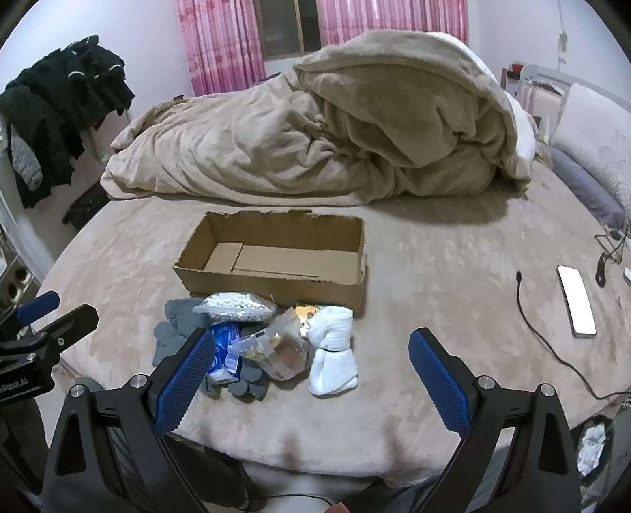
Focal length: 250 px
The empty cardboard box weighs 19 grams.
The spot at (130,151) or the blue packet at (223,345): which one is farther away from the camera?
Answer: the spot at (130,151)
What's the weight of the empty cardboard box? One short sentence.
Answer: The empty cardboard box weighs 19 grams.
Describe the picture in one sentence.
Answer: Two black gripper arms with blue pads reach over a bed holding an open cardboard box, a pile of small items, a phone and a bunched-up duvet.
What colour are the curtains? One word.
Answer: Pink
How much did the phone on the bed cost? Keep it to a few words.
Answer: Can't tell from the photo.
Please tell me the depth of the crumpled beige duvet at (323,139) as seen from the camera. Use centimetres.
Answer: approx. 46.9 centimetres
